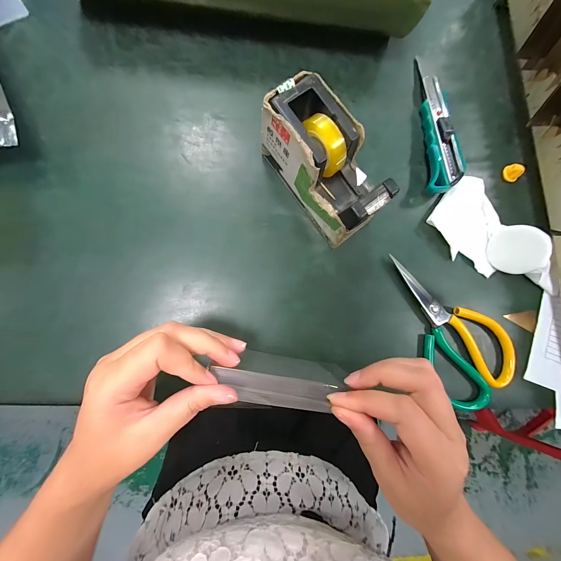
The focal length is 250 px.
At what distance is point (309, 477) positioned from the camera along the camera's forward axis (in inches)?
13.21

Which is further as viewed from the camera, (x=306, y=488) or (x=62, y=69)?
(x=306, y=488)

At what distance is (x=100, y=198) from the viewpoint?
26.2cm

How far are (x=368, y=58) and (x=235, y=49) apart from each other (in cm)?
16.2

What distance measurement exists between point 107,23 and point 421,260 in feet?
1.431

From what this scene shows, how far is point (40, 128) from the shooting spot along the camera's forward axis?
25.6cm

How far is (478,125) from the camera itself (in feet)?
1.107

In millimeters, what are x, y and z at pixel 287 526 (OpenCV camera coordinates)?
(6, 226, 233)

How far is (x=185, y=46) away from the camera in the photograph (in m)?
0.286

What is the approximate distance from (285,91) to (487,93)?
1.028ft

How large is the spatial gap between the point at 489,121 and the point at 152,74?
419mm

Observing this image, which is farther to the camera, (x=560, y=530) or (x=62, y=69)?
(x=560, y=530)

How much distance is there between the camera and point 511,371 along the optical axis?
28.8cm

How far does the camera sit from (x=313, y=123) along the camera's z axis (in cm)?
20.9

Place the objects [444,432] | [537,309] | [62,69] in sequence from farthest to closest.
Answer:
1. [537,309]
2. [62,69]
3. [444,432]

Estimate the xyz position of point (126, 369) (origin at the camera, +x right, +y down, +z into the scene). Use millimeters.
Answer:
(-88, 51, 145)

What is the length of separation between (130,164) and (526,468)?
1656 mm

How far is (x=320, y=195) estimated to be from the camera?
24.6 cm

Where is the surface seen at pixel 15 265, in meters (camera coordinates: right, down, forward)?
(-0.254, -0.015, 0.243)

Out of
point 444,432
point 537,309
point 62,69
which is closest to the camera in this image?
point 444,432

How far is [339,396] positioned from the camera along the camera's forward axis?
0.583 feet

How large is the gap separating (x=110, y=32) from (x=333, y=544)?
550mm

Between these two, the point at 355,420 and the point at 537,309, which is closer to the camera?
the point at 355,420
